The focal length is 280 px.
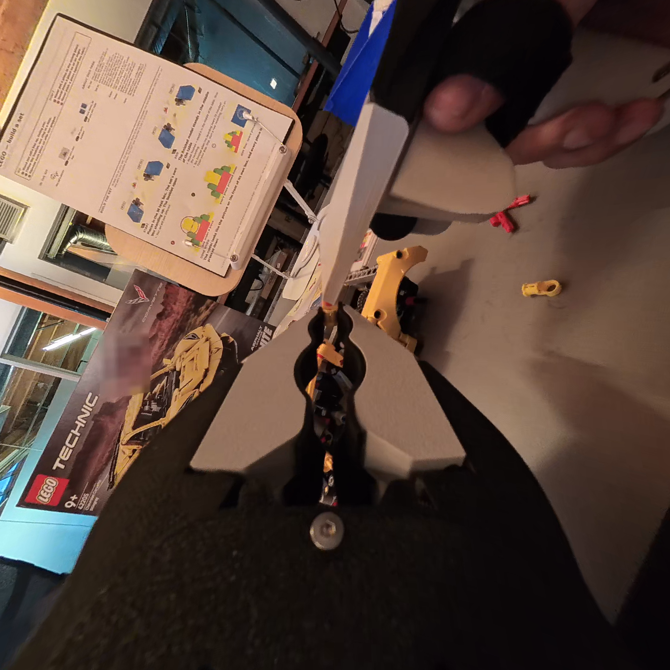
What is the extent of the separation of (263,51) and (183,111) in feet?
14.638

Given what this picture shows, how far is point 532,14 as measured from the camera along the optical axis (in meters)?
0.075

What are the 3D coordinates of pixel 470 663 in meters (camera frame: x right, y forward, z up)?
(0.018, 0.037, -0.043)

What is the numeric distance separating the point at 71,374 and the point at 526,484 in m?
4.444

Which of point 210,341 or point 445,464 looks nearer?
point 445,464

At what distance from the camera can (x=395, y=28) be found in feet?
0.244

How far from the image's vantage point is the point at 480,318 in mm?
179

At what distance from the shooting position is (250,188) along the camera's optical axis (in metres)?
0.463

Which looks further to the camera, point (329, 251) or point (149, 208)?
point (149, 208)

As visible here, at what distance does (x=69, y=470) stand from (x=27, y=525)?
4901 millimetres

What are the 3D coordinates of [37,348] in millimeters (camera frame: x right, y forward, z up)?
(-3662, 3464, -161)

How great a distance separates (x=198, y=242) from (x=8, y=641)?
1433 millimetres

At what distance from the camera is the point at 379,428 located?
0.073 meters

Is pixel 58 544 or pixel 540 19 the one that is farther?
pixel 58 544

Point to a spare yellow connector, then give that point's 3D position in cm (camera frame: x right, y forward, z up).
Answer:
(541, 289), at (10.9, 14.8, 2.4)

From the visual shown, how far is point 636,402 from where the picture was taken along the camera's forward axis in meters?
0.106

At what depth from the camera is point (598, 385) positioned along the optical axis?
11.7 cm

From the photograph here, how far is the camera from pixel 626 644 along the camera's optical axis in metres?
0.080
